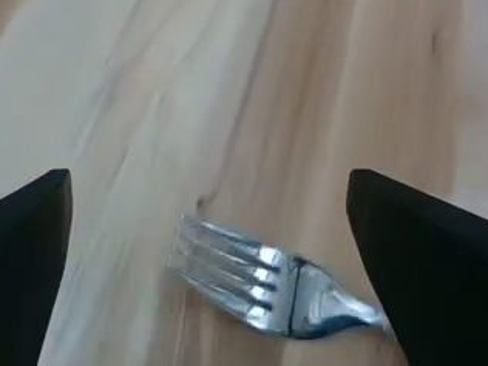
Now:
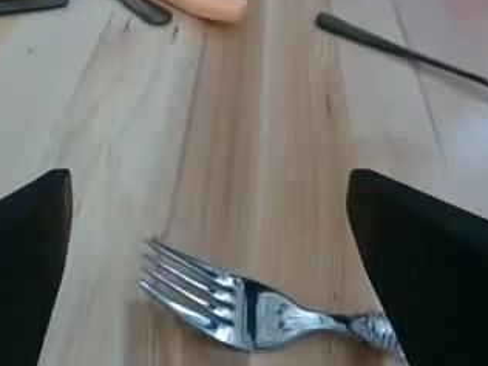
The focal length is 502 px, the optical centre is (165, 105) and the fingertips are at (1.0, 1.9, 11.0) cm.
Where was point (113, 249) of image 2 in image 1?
[152, 211]
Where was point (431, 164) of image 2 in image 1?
out of view
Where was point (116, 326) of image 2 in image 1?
[148, 295]
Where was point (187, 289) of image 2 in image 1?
[223, 269]
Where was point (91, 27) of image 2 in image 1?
out of view
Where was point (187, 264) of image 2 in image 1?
[227, 241]
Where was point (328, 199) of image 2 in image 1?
[412, 162]
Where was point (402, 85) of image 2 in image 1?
out of view
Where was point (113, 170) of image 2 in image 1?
[164, 117]
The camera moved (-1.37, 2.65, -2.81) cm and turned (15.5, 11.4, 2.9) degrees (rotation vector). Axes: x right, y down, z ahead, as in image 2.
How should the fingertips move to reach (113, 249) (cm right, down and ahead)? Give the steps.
In image 1: (152, 211)
Lens distortion: small
Without the rotation = (152, 211) rotated by (-15.5, -11.4, -2.9) degrees = (53, 374)
Parallax in y = 374 - 249 = 125 px
Pixels from centre = 374 - 105 = 269 px
Depth = (focal length * move down - pixels from centre * move ahead) / parallax = (502 * 2.65 - 269 * (-2.81)) / 125 = (1330.3 - (-755.89)) / 125 = 2086.19 / 125 = 16.7 cm
Right of the camera = (x - centre x) * depth / focal length = (113 - 165) * 16.7 / 502 = -1.7 cm
Down from the camera = (y - centre y) * depth / focal length = (249 - 105) * 16.7 / 502 = 4.8 cm
Offset = (right, down, depth) - fingertips = (-1.7, 4.8, 16.7) - (1.0, 1.9, 11.0) = (-2.7, 2.9, 5.7) cm
Between the fingers? no
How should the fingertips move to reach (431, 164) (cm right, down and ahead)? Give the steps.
In image 1: out of view, so can't triangulate
Depth: about 22.7 cm
Right of the camera = (x - centre x) * depth / focal length = (431 - 165) * 22.7 / 502 = 12.0 cm
Down from the camera = (y - centre y) * depth / focal length = (164 - 105) * 22.7 / 502 = 2.7 cm
Offset = (right, down, depth) - fingertips = (12.0, 2.7, 22.7) - (1.0, 1.9, 11.0) = (11.0, 0.8, 11.7) cm
Between the fingers? no
